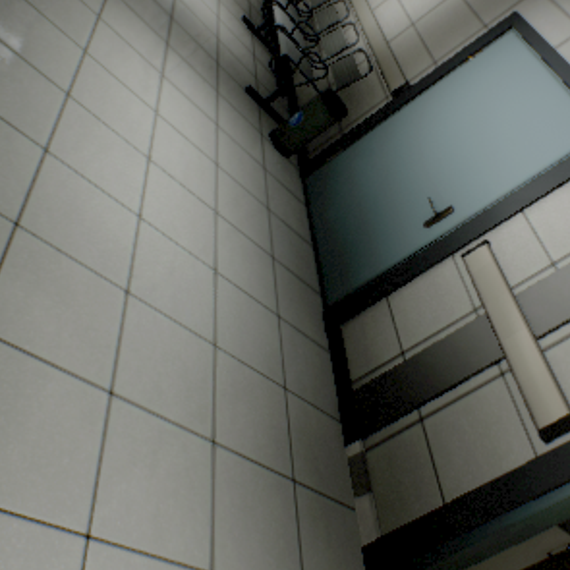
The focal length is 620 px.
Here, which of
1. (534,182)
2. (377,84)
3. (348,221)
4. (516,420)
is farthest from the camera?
(377,84)

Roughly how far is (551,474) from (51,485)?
190cm

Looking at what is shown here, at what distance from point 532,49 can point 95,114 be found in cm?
295

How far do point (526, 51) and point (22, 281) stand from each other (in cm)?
358

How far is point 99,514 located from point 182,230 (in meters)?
1.57

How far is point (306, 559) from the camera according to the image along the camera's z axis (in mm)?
2701

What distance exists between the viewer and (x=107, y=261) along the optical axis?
2697 mm

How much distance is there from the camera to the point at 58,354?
2.26 m

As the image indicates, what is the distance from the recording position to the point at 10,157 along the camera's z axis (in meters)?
2.57

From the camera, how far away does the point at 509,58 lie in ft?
13.7

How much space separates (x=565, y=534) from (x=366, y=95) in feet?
12.1

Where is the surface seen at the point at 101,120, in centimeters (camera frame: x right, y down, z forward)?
(-91, -85, 323)

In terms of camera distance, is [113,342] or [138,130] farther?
[138,130]

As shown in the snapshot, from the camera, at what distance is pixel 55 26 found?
3.36 m

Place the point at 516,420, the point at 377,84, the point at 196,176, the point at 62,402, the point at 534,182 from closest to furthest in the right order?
the point at 62,402
the point at 516,420
the point at 534,182
the point at 196,176
the point at 377,84

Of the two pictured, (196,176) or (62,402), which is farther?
(196,176)

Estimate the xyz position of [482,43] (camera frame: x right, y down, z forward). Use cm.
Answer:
(153, -189, 447)

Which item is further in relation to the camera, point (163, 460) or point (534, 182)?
point (534, 182)

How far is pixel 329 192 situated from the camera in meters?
4.83

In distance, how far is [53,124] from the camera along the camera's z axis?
2.90 metres

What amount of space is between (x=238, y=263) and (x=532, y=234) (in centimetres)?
166

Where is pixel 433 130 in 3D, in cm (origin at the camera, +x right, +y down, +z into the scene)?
(110, -115, 434)

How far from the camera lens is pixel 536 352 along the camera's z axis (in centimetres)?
287
